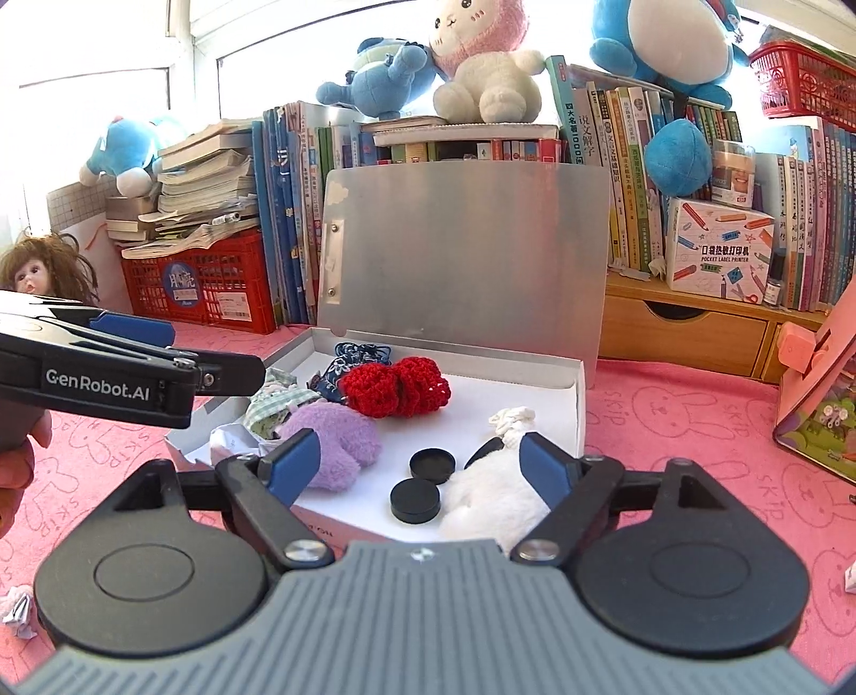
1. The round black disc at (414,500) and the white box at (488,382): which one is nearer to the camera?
The round black disc
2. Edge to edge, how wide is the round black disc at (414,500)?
About 3.3 cm
